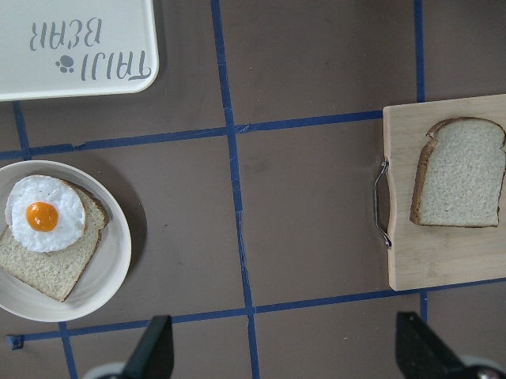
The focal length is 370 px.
How far are the gripper fingertips from the plate at pixel x=104, y=274?
A) 59.6 cm
B) 36.4 cm
B)
How far off are the gripper fingertips from the bread at pixel x=462, y=158?
A) 19.4 cm
B) 38.4 cm
B)
How far are the gripper fingertips from the egg?
A) 57.6 cm
B) 36.5 cm
B)
